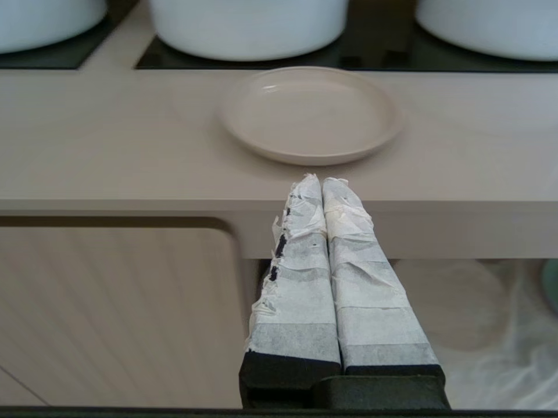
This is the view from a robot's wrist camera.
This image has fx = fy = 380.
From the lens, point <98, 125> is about 43.3 cm away.
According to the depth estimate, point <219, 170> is 37.5 cm from the camera.
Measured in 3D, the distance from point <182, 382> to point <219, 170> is 41.1 cm.
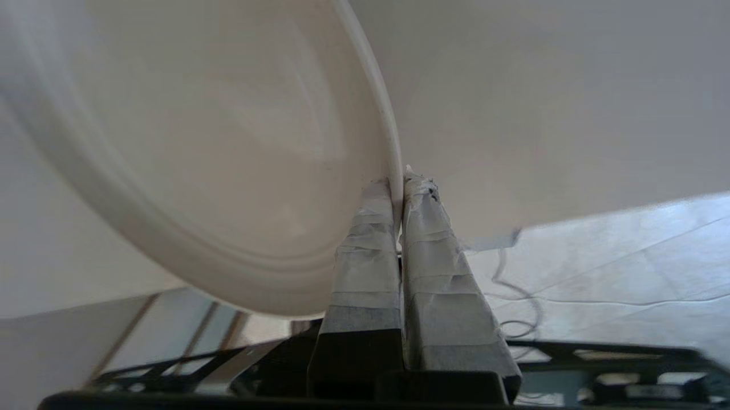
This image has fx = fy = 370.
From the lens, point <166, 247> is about 22.1 cm away.
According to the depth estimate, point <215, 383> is 47.9 cm from the camera.
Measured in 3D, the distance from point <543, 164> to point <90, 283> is 33.9 cm.
